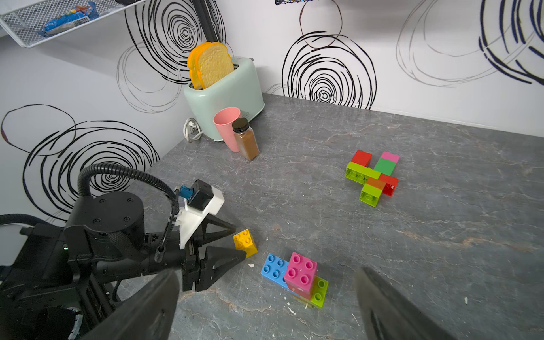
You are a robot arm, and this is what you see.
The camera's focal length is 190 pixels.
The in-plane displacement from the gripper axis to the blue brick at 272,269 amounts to 0.01 metres to the right and 0.17 metres down.
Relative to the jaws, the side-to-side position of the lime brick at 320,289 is 0.07 metres to the right.
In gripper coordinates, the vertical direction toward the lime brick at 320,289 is down.
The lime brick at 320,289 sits 0.26 metres from the camera.
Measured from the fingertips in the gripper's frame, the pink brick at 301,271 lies 0.04 metres to the right, 0.12 metres down and 0.09 metres forward.
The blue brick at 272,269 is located 0.22 metres from the end effector's fingertips.
